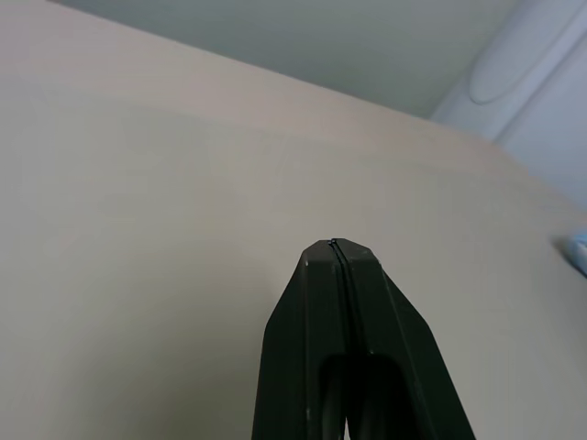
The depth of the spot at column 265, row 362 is 6.0 centimeters.
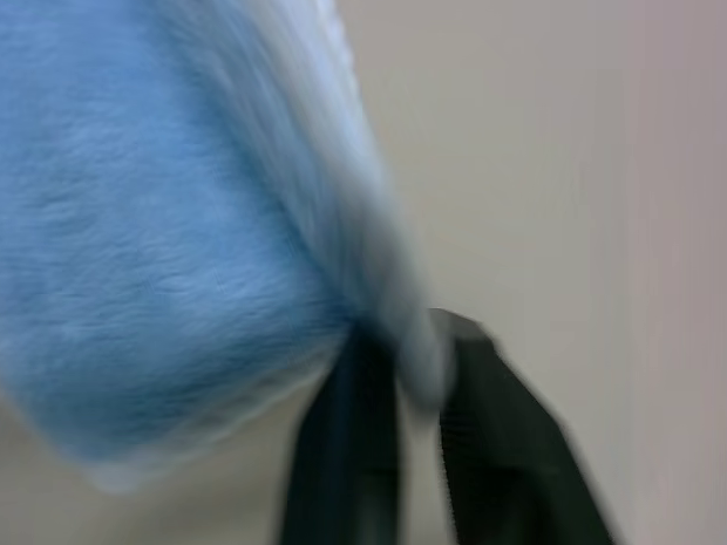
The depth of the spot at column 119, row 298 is 8.3 centimeters.
